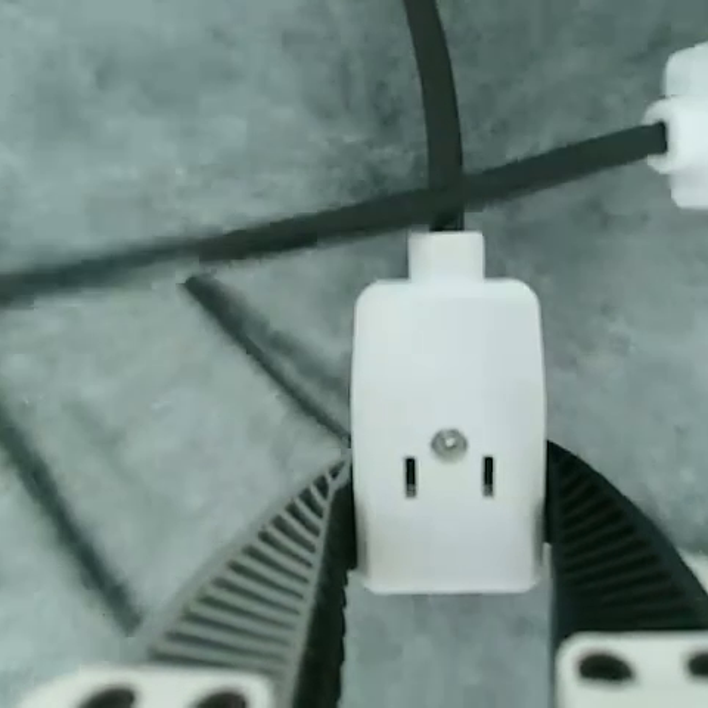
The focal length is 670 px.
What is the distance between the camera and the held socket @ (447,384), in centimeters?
11 cm.
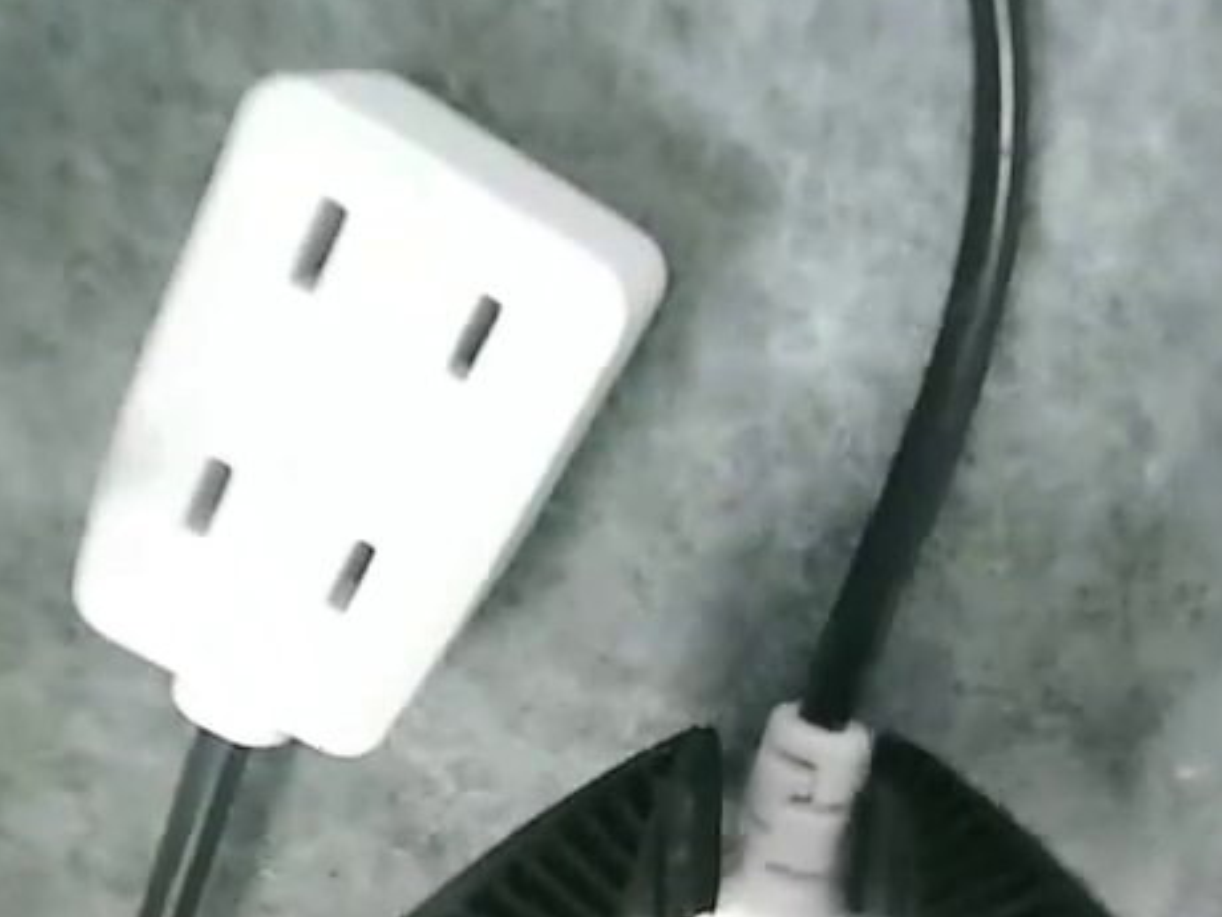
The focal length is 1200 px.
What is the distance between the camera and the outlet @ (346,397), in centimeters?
10 cm.
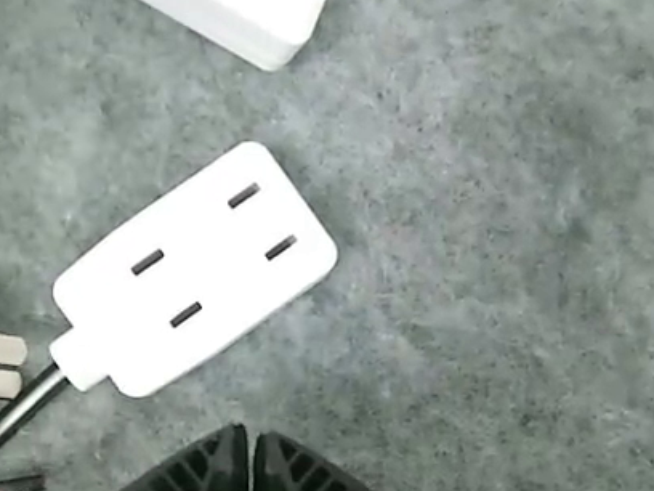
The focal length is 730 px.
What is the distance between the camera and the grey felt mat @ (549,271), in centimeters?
17 cm.
